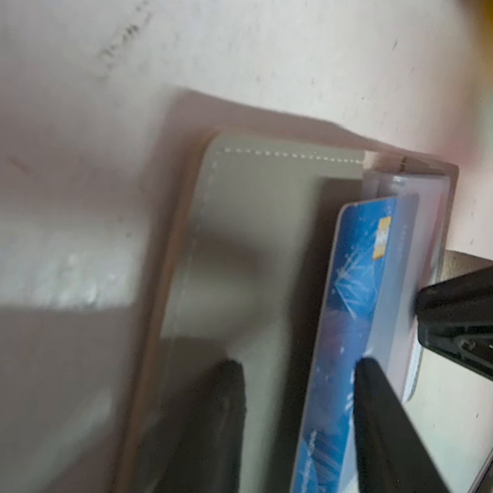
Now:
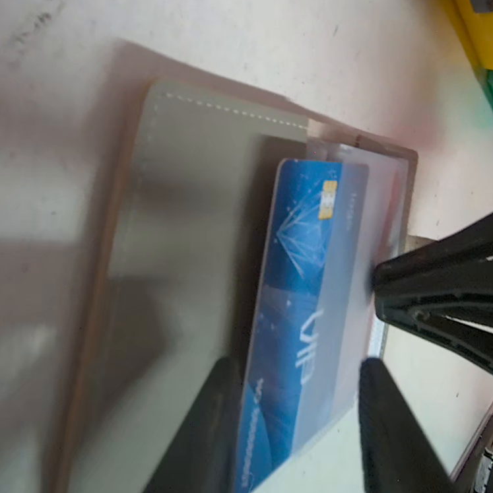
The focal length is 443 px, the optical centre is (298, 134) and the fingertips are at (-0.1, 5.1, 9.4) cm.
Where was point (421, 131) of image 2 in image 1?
[462, 147]
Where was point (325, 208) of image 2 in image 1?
[379, 246]
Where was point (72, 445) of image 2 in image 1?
out of view
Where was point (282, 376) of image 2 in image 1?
[332, 423]
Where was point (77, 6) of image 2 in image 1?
[163, 18]
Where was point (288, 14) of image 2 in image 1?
[354, 27]
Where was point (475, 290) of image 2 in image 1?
out of view
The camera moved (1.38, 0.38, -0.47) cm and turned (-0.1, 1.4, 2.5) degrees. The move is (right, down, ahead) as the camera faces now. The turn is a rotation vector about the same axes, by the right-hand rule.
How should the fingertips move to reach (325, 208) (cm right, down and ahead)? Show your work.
Match in image 1: (379, 246)
Lens distortion: small
Corrected for the turn = (379, 246) rotated by (0.1, -1.4, -2.5) degrees = (373, 241)
Disparity in x = 373 - 325 = 48 px
Pixels from centre = 373 - 298 = 75 px
Depth = (focal length * move right - pixels from centre * move ahead) / disparity = (443 * 1.38 - 75 * (-0.47)) / 48 = (611.34 - (-35.25)) / 48 = 646.59 / 48 = 13.5 cm
Right of the camera: about 0.8 cm
Down from the camera: about 2.1 cm
Offset = (right, down, depth) - fingertips = (0.8, 2.1, 13.5) - (-0.1, 5.1, 9.4) = (0.9, -3.0, 4.1) cm
Would closing now pinch that exact spot? no
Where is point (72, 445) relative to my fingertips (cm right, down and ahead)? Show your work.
Match in image 1: out of view, so can't triangulate
Estimated depth: about 9.0 cm
Right of the camera: about -4.6 cm
Down from the camera: about 5.9 cm
Offset = (right, down, depth) - fingertips = (-4.6, 5.9, 9.0) - (-0.1, 5.1, 9.4) = (-4.5, 0.8, -0.4) cm
Would closing now pinch that exact spot? maybe
